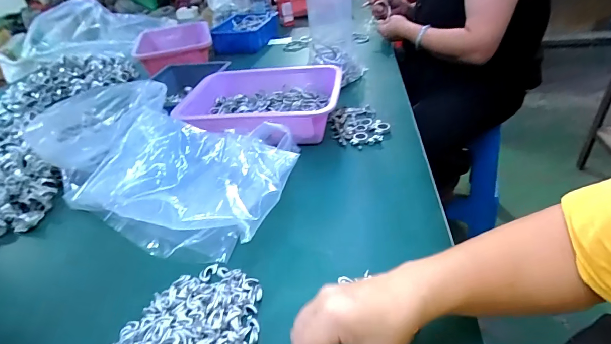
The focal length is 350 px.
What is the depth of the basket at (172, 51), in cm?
109.5
